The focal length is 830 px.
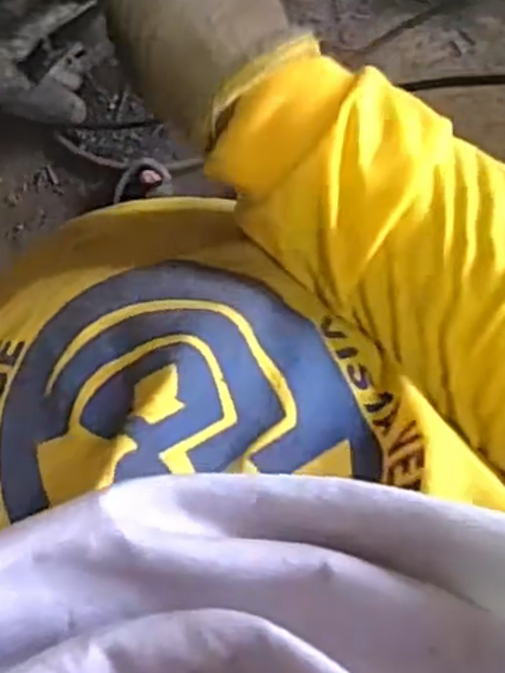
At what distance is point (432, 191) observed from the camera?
302 mm

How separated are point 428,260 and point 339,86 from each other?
0.07 metres

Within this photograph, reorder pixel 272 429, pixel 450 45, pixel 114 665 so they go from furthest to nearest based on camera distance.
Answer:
pixel 450 45, pixel 272 429, pixel 114 665

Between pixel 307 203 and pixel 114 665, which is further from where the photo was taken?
pixel 307 203

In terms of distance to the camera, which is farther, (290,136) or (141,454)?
(290,136)

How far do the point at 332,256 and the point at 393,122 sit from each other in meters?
0.05

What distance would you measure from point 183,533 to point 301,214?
0.515ft

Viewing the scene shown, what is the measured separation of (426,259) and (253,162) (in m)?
0.07

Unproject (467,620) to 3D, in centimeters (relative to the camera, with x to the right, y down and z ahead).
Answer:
(4.4, 5.9, 19.1)

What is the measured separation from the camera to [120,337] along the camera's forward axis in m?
0.29

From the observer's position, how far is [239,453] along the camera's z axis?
0.896 feet

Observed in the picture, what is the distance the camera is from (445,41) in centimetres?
124.9

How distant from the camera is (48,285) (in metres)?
0.32

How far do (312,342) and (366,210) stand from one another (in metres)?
0.05

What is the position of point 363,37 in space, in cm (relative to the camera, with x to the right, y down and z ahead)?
(17.1, -46.1, 124.7)

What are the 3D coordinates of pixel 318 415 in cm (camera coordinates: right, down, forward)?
(2.2, 2.6, 29.7)

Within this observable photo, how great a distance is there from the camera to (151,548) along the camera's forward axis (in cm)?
18.1

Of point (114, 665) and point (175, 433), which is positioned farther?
point (175, 433)

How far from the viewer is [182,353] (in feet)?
0.92

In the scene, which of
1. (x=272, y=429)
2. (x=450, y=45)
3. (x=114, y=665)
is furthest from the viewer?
(x=450, y=45)

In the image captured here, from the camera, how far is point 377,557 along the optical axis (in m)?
0.19

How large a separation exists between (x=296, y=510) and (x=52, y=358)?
0.14 m

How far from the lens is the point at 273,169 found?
304mm
